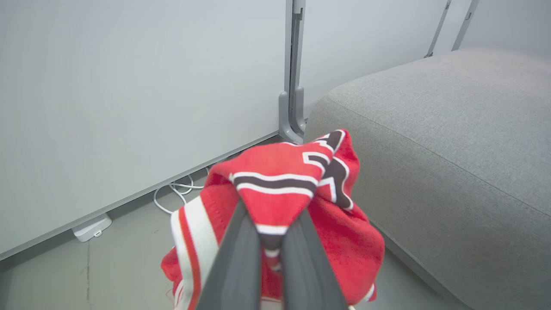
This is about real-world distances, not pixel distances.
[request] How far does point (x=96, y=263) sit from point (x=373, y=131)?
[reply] About 77.4 cm.
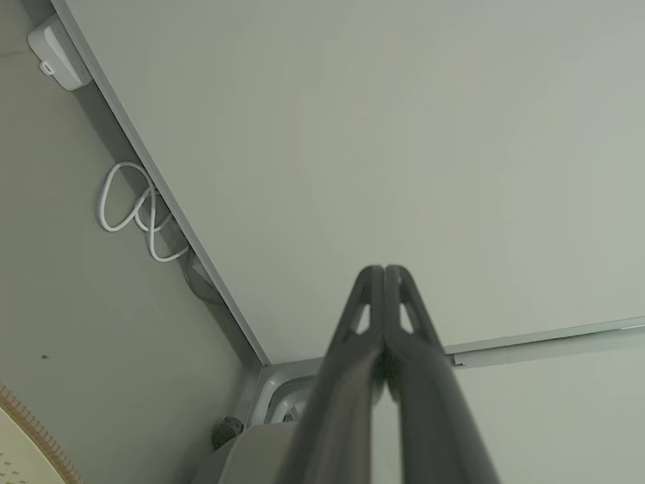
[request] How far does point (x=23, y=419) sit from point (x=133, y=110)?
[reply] About 48.9 cm.
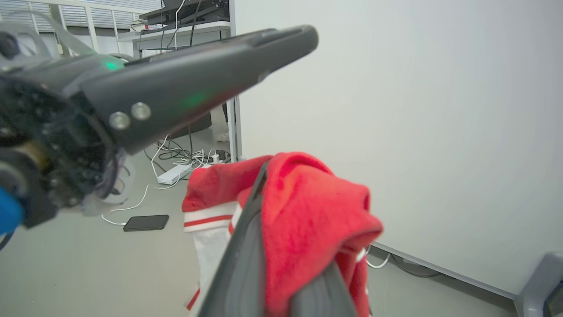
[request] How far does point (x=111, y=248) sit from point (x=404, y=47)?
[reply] About 112.8 cm.
